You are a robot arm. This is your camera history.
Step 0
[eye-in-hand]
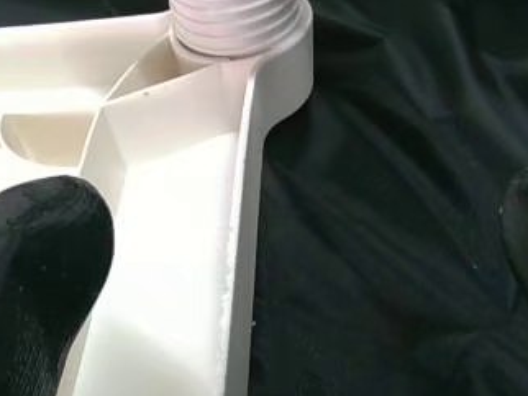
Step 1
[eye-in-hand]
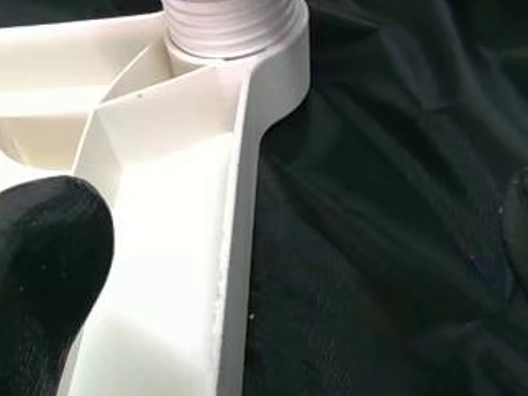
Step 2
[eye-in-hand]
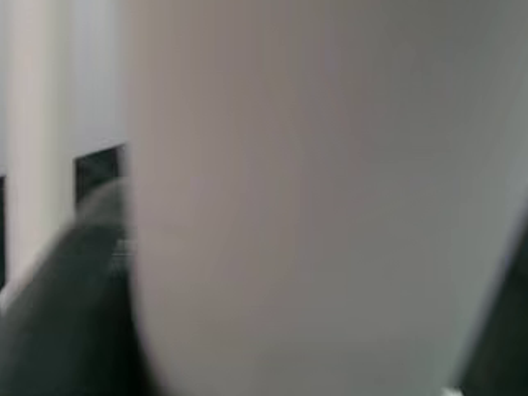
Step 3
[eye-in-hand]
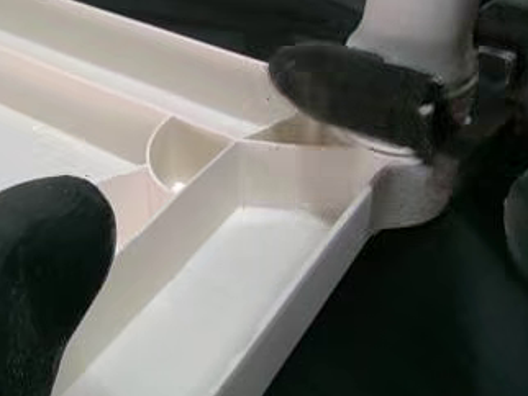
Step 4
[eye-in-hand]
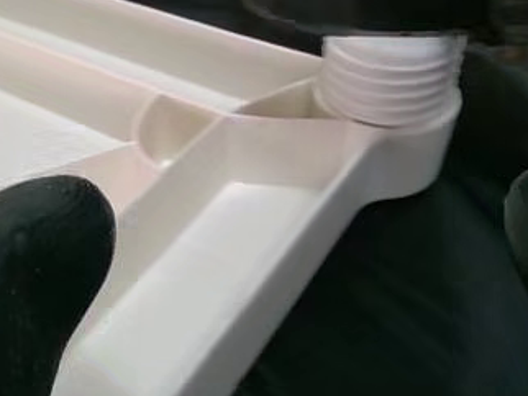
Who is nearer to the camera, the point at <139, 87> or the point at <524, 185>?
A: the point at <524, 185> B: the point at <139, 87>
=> A
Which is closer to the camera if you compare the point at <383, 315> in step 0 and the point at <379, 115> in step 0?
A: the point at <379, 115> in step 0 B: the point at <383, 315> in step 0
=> B
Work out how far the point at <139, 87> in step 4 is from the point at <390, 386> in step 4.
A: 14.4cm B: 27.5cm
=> A
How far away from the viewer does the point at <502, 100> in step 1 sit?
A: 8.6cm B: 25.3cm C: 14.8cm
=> B
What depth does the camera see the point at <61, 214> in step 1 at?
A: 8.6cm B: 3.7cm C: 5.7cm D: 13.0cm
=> A
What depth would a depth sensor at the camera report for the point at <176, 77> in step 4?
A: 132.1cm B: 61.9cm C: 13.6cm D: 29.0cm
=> D
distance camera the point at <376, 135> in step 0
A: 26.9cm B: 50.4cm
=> A
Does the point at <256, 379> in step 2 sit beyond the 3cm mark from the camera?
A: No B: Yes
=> B
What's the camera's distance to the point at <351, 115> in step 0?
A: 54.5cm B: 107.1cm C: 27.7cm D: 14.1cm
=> C
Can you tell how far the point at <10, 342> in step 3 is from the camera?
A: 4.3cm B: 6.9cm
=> B
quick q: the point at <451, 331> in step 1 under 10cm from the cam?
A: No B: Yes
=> A
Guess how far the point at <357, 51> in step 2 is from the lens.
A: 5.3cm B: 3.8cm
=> A
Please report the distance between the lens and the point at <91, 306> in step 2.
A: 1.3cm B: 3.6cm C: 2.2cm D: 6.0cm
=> D
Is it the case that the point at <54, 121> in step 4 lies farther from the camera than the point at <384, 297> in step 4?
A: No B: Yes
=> B
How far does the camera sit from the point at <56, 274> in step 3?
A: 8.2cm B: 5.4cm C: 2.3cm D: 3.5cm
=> A
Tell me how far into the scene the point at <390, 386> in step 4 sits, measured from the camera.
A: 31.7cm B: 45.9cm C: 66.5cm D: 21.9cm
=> D
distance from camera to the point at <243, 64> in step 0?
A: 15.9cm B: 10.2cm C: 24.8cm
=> C
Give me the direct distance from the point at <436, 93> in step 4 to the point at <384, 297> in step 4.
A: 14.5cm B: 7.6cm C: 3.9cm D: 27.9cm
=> B
